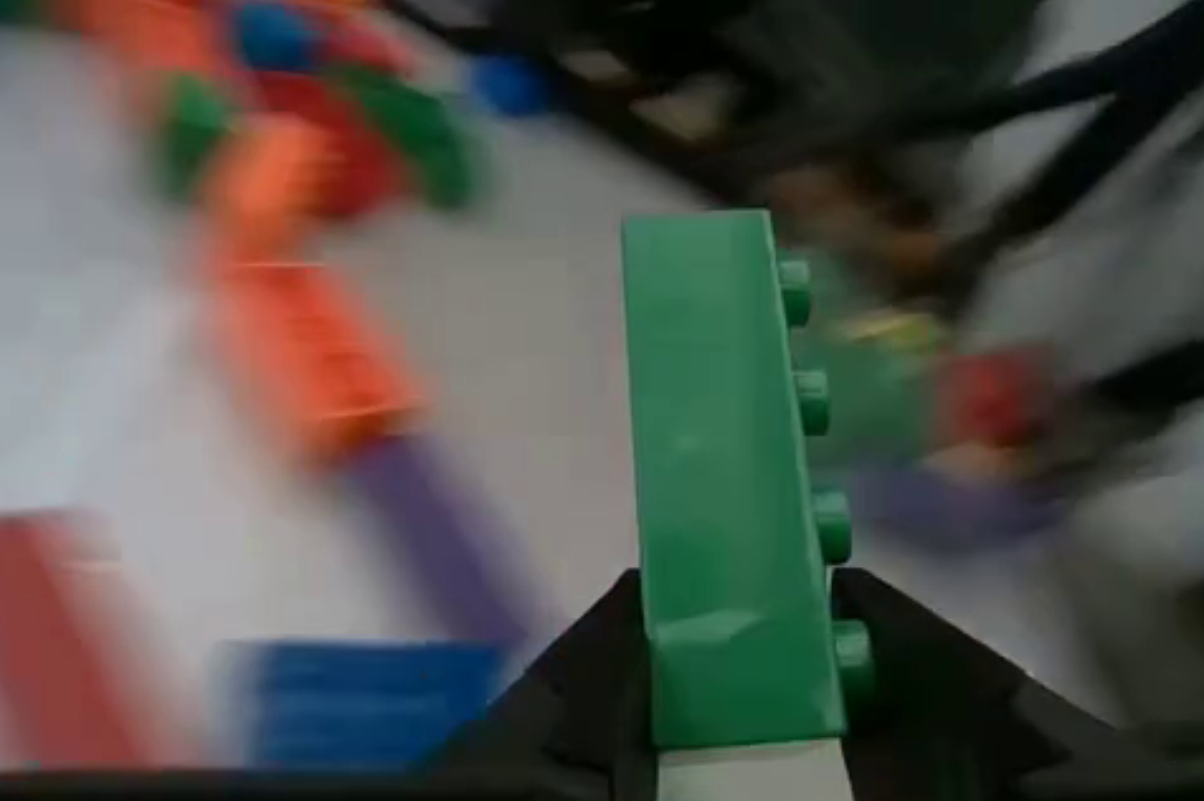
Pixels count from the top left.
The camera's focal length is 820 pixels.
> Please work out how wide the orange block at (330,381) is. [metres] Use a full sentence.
A grasp on the orange block at (330,381) requires a jaw opening of about 0.038 metres.
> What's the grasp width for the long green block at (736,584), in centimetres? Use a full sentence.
The width of the long green block at (736,584) is 1.9 centimetres.
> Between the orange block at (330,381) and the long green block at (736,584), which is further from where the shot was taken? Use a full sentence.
Between the long green block at (736,584) and the orange block at (330,381), the greater distance from the camera belongs to the orange block.
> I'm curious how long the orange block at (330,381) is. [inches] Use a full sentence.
A ruler laid along the orange block at (330,381) would read about 2.6 inches.
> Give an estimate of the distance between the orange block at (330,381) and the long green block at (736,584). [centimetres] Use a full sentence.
As the crow flies, the orange block at (330,381) to the long green block at (736,584) is 18.4 centimetres.
